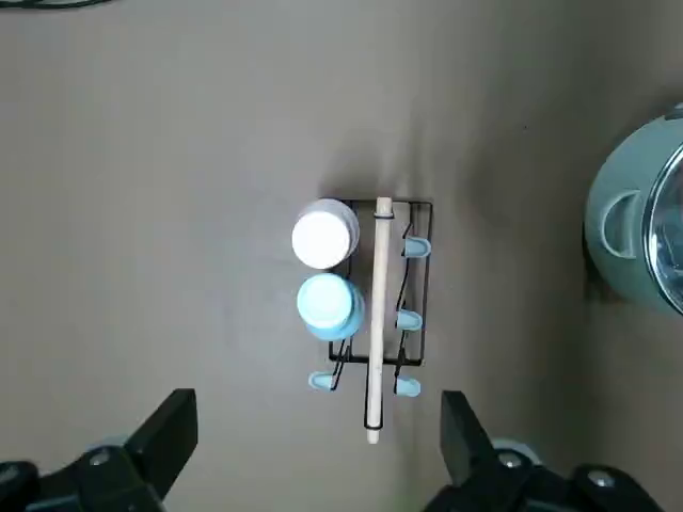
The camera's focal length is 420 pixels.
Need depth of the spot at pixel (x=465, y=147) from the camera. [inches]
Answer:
21.1 inches.
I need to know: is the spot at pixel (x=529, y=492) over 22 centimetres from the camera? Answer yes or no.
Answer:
No.
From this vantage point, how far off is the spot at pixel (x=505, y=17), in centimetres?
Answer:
50.6 centimetres.
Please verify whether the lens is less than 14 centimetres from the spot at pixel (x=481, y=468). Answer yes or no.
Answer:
Yes.
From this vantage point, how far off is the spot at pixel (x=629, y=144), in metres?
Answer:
0.480 metres.
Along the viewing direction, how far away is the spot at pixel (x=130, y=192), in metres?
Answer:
0.577 metres.
